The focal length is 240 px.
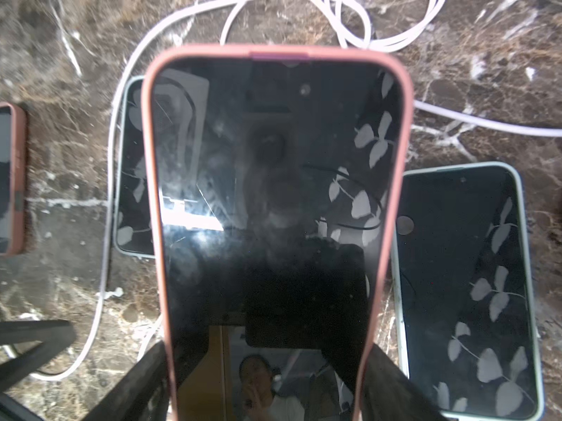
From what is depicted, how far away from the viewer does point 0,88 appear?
0.246m

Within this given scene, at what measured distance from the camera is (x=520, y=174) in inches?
6.75

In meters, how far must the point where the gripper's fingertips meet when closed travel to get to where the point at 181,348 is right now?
0.031

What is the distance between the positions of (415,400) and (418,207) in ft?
0.421

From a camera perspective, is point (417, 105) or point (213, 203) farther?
point (417, 105)

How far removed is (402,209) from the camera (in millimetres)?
171

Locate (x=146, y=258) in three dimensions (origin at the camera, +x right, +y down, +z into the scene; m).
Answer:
(-0.125, 0.042, 0.207)

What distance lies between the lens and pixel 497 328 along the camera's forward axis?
0.158 metres

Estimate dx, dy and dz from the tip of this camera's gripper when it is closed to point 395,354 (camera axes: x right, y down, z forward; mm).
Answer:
(89, 44, 81)

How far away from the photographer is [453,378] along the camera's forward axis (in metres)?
0.160

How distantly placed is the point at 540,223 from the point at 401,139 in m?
0.166

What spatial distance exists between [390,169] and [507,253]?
5.61 inches

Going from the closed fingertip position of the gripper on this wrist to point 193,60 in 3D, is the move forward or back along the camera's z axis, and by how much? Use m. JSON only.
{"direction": "back", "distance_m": 0.028}

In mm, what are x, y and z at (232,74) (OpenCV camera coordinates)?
(-14, -36, 66)

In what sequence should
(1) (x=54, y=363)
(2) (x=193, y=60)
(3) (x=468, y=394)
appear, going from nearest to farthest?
(2) (x=193, y=60) < (3) (x=468, y=394) < (1) (x=54, y=363)

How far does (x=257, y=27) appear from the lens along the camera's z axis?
20.4cm

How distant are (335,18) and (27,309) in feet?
1.280

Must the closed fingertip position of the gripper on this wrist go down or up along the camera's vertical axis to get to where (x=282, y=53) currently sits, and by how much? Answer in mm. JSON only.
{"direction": "up", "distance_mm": 92}

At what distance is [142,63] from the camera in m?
0.219

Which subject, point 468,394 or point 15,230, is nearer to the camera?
point 468,394

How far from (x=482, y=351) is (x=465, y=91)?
162 millimetres

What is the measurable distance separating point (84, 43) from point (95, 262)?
21.2cm

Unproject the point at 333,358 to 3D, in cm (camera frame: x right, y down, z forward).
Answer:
(1.9, 5.1, 8.8)

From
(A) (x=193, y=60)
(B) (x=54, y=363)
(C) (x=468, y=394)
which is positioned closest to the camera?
(A) (x=193, y=60)

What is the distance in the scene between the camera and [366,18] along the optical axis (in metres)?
0.187

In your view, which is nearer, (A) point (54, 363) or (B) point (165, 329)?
(B) point (165, 329)

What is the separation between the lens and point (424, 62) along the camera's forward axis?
183 mm
